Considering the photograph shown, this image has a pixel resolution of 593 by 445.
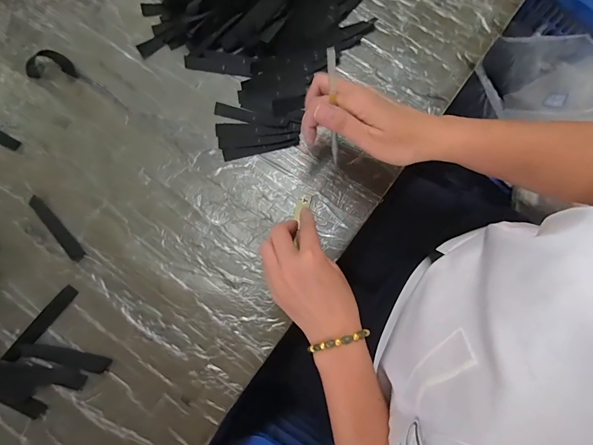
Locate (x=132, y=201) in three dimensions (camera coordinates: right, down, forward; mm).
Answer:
(-189, -25, 392)

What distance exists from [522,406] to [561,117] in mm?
516

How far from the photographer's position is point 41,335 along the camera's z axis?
36.1cm

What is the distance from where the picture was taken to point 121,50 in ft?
1.40

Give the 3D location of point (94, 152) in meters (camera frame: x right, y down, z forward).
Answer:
(-0.237, -0.082, 0.400)

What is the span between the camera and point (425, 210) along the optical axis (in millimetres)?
466

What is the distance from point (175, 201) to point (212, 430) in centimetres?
24.6

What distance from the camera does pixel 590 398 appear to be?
0.16 metres

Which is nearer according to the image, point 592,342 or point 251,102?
point 592,342

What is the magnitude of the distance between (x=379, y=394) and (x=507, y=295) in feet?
0.49

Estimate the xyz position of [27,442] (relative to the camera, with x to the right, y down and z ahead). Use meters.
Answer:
(-0.267, 0.218, 0.337)

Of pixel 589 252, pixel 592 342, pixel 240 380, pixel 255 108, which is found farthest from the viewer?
pixel 255 108

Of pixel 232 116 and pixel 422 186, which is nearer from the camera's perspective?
pixel 232 116

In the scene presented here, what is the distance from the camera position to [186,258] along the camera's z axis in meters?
0.38

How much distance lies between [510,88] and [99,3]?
75.4 centimetres

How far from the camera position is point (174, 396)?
1.144ft

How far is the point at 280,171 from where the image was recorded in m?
0.40

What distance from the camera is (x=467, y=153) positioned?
12.61 inches

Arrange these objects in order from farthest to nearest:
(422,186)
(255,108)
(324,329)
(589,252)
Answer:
(422,186), (255,108), (324,329), (589,252)

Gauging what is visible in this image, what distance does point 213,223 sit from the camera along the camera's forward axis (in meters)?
0.39

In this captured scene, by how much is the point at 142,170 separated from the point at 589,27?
2.845 ft

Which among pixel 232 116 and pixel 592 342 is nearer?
pixel 592 342

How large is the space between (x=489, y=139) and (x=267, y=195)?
23.1 cm
